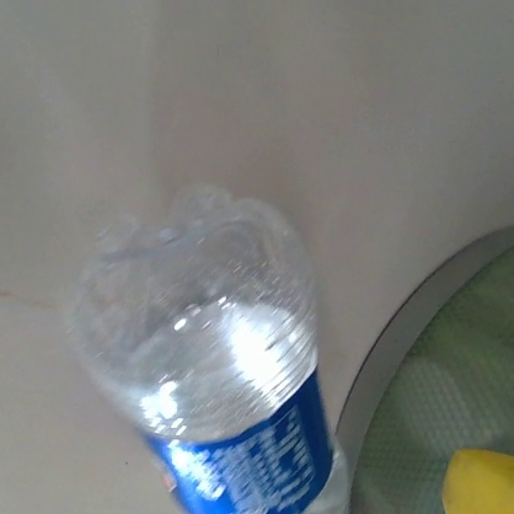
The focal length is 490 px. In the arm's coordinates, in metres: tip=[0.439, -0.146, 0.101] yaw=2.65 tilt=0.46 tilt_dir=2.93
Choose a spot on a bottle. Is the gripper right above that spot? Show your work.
Bottle: pixel (193, 314)
Going straight down, the gripper lands at: (158, 417)
Error right in the image ~ 0.010 m
Error up in the image ~ 0.024 m
Image right, in the arm's axes = (cos(yaw), sin(yaw)) = (cos(2.65), sin(2.65)) = (-0.882, 0.472)
Image up, in the arm's axes = (-sin(yaw), cos(yaw)) = (-0.472, -0.882)
Move = error right * image right + error up * image up = 0.010 * (-0.882, 0.472) + 0.024 * (-0.472, -0.882) = (-0.020, -0.016) m
Goal = tip + move = (0.439, -0.146) + (-0.020, -0.016) = (0.419, -0.162) m
Distance to move = sqrt((-0.020)**2 + (-0.016)**2) = 0.026 m
Lined up (within 0.02 m)? 0.026 >= 0.02, so no
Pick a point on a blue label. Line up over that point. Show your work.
Blue label: pixel (250, 480)
Going straight down, the gripper lands at: (158, 417)
Error right in the image ~ 0.023 m
Error up in the image ~ -0.023 m
Image right, in the arm's axes = (cos(yaw), sin(yaw)) = (cos(2.65), sin(2.65)) = (-0.882, 0.472)
Image up, in the arm's axes = (-sin(yaw), cos(yaw)) = (-0.472, -0.882)
Move = error right * image right + error up * image up = 0.023 * (-0.882, 0.472) + (-0.023) * (-0.472, -0.882) = (-0.009, 0.031) m
Goal = tip + move = (0.439, -0.146) + (-0.009, 0.031) = (0.430, -0.115) m
Distance to move = sqrt((-0.009)**2 + 0.031**2) = 0.032 m
Lined up before the move (within 0.02 m)? 0.032 >= 0.02, so no
